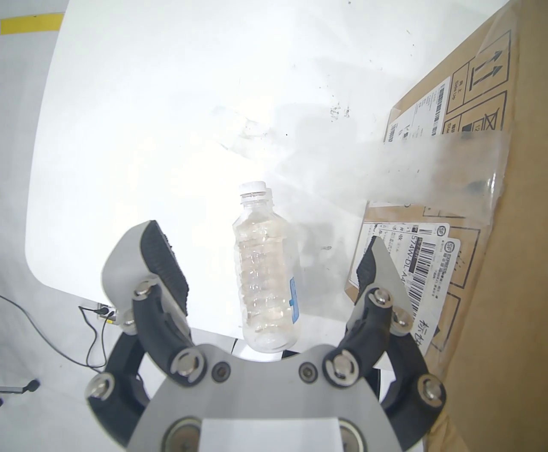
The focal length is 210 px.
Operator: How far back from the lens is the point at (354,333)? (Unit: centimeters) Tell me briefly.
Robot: The depth of the point at (354,333) is 7 centimeters.
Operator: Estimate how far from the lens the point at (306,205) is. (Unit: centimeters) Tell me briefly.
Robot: In camera coordinates, the point at (306,205) has a depth of 26 centimeters.
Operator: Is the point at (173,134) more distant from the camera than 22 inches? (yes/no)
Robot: no
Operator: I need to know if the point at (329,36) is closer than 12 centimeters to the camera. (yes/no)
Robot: no
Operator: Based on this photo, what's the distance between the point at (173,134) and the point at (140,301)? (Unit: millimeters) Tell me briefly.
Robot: Straight-line distance, the point at (173,134) to the point at (140,301): 246 millimeters.
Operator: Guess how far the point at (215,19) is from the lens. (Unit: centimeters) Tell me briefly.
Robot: Measured from the camera, the point at (215,19) is 24 centimeters away.
